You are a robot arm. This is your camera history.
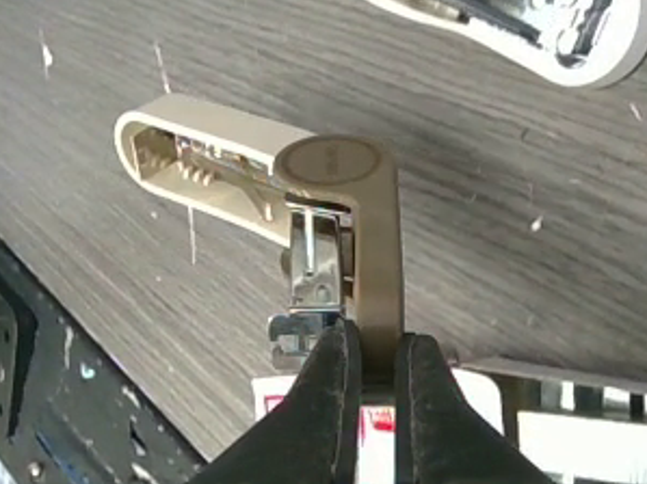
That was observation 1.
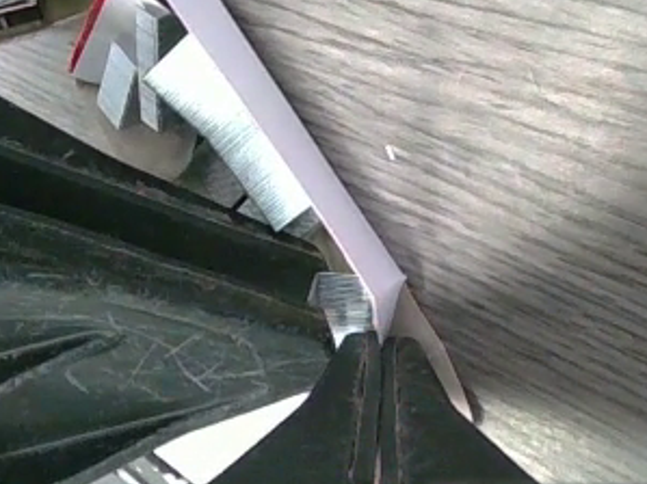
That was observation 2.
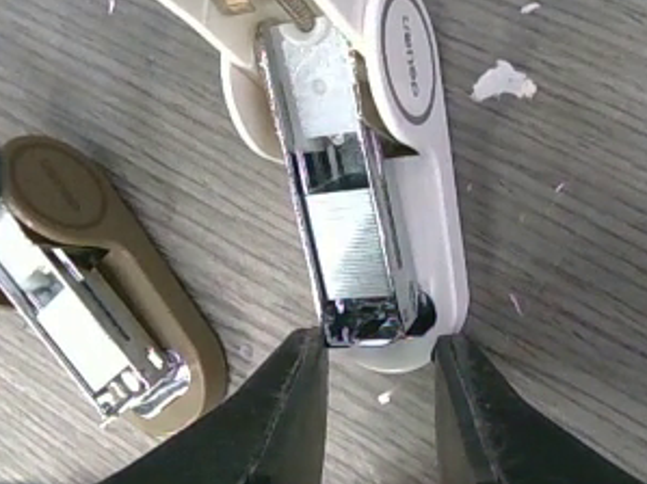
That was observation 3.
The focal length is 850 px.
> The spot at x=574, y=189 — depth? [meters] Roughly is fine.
0.14 metres
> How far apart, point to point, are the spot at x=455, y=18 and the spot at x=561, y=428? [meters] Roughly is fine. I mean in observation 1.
0.09 metres
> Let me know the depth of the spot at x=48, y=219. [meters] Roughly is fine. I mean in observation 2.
0.14 metres
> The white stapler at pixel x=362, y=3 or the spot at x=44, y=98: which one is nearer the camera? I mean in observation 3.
the white stapler at pixel x=362, y=3
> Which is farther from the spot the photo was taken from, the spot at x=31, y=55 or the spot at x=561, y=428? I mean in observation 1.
the spot at x=31, y=55
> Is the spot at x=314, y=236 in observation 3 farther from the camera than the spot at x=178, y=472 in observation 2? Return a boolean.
false
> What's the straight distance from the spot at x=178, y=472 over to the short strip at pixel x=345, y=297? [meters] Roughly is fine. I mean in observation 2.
0.12 metres
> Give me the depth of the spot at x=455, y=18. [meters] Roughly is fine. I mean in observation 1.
0.19 metres
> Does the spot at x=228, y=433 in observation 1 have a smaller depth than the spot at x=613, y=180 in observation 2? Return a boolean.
false
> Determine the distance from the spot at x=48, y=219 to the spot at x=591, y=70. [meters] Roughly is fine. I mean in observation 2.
0.08 metres
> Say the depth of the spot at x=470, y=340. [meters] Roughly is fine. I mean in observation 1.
0.20 metres
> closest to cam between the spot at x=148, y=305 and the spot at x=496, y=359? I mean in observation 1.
the spot at x=496, y=359
